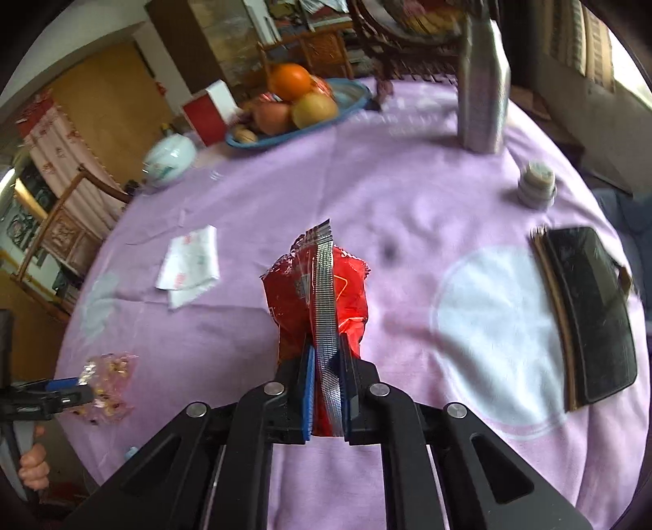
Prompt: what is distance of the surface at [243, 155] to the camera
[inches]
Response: 16.1

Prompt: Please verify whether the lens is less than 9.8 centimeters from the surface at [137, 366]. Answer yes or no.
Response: No

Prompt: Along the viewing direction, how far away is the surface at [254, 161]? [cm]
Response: 35.4

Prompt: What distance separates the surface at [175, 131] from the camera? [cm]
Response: 177.8

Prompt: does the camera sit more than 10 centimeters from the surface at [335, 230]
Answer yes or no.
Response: Yes

